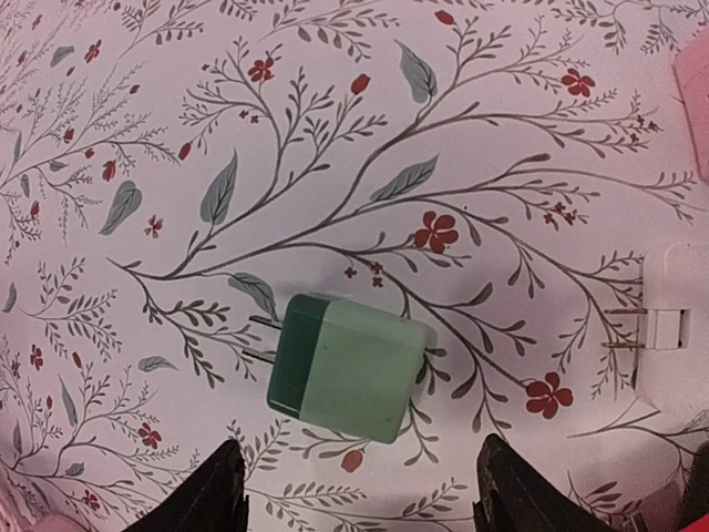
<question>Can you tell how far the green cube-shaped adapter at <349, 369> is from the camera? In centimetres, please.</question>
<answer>11.1</answer>
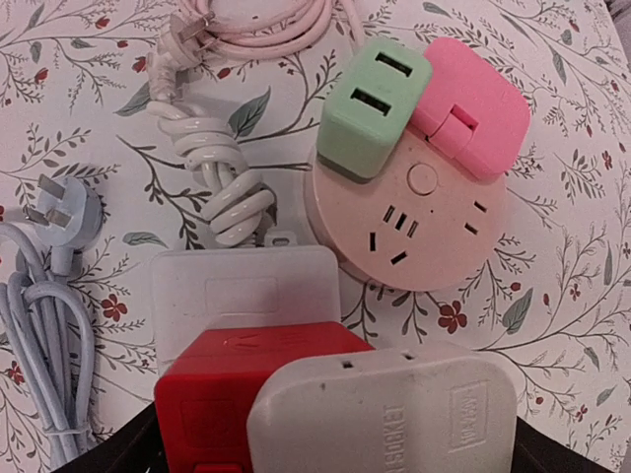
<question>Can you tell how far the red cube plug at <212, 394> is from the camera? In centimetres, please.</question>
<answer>6.6</answer>
